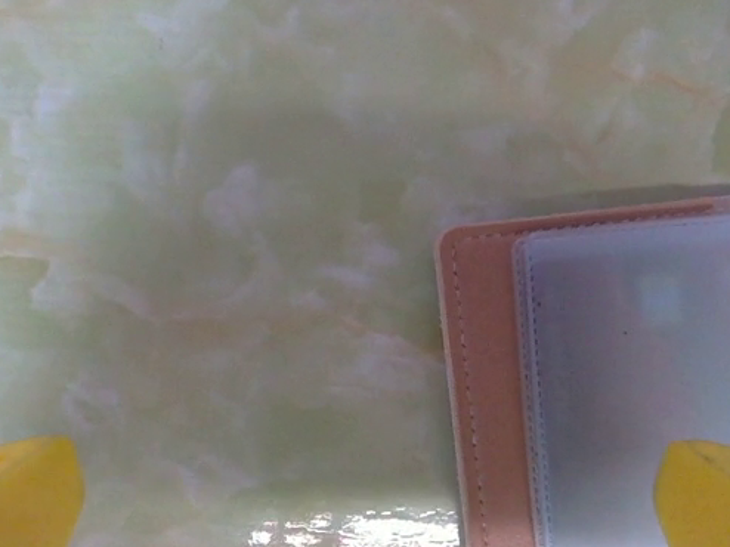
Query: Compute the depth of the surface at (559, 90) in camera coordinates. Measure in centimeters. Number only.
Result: 12.4
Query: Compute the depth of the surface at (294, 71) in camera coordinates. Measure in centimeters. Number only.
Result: 12.2
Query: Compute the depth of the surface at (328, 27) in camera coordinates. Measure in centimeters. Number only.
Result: 12.2
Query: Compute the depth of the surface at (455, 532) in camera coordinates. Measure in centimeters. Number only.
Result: 12.7
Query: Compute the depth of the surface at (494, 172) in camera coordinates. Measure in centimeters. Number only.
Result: 12.4
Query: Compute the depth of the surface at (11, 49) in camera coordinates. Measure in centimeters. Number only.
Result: 12.0
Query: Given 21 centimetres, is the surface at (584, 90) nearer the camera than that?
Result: Yes
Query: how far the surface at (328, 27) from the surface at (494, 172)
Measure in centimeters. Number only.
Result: 4.7
